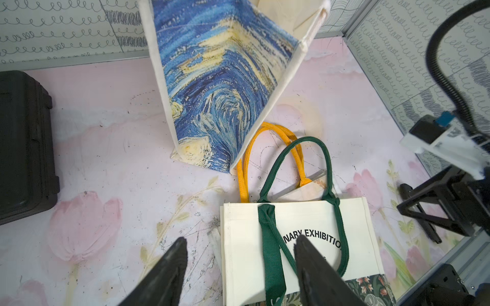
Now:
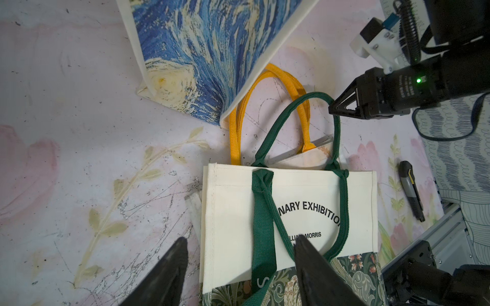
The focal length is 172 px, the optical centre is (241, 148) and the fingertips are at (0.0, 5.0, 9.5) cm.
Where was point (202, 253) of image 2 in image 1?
[224, 279]
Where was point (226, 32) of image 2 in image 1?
[227, 118]
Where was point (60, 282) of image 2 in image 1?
out of view
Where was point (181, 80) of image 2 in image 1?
[200, 145]
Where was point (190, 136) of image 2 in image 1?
[208, 184]
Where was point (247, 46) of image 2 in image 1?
[239, 127]
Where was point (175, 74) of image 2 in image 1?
[196, 142]
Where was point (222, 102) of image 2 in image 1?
[230, 156]
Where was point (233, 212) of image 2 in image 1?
[246, 241]
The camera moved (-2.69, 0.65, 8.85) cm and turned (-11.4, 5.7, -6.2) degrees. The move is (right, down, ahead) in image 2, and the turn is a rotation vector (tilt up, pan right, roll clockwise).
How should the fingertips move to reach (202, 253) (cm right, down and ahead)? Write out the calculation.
Same point in image 1: (224, 279)
Lens distortion: small, but non-square pixels can throw off triangulation
Depth by eye ≈ 23.0 cm
Right of the camera ≈ -5.2 cm
Down from the camera ≈ 13.1 cm
From the fingertips = (right, down, depth) - fingertips = (-5.2, 13.1, 23.0) - (0.0, 5.0, 9.5) = (-5.2, 8.1, 13.5) cm
Between the fingers? no
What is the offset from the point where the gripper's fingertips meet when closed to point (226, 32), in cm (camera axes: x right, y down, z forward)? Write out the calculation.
Same point in image 1: (227, 118)
Lens distortion: small, but non-square pixels can throw off triangulation
Depth by eye ≈ 17.2 cm
Right of the camera ≈ -1.5 cm
Down from the camera ≈ -10.9 cm
From the fingertips = (right, down, depth) - fingertips = (-1.5, -10.9, 17.2) - (0.0, 5.0, 9.5) = (-1.5, -15.9, 7.7) cm
Between the fingers? no
